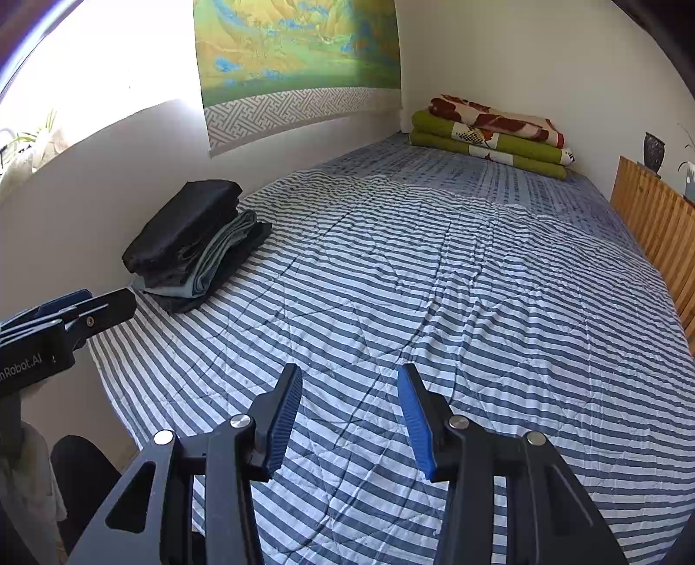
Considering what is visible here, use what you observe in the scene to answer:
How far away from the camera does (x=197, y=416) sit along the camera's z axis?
0.296m

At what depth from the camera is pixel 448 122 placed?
3.472ft

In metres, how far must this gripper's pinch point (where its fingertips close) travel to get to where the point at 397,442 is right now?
0.164

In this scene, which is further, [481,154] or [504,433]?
[481,154]

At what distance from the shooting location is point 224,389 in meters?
0.328

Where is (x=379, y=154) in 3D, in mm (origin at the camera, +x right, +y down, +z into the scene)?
(146, -692, 1120)

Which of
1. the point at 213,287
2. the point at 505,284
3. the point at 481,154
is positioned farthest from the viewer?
the point at 481,154

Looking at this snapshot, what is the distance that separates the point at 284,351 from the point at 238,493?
1.062ft

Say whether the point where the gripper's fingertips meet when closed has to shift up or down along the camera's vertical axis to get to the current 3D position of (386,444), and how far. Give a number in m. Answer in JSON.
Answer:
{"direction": "down", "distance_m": 0.109}

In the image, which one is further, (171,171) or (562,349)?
(171,171)

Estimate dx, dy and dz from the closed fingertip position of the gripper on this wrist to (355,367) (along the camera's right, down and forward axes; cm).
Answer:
(0.7, 4.3, 19.4)

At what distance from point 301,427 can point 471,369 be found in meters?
0.212

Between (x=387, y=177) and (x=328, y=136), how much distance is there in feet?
1.486

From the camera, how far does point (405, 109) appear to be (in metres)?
1.447

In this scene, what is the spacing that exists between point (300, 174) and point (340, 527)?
1.030 m

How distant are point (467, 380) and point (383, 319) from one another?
0.145 m

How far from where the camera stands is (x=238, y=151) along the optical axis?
0.702 metres

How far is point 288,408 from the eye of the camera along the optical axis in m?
0.091

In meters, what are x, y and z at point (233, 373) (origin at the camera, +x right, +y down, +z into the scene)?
(-0.163, 0.101, 0.346)

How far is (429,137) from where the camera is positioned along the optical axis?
118.3 cm

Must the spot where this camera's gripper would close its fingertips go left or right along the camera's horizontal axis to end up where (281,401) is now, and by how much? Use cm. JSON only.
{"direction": "left", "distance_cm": 2.5}

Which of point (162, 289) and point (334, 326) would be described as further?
point (162, 289)

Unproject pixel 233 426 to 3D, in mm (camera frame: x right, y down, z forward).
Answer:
(-36, 38, 71)

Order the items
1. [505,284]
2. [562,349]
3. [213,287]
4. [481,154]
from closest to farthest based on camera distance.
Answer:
[562,349] → [505,284] → [213,287] → [481,154]

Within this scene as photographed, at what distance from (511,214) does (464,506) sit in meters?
0.728

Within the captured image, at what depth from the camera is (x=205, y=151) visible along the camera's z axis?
602 mm

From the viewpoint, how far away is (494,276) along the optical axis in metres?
0.419
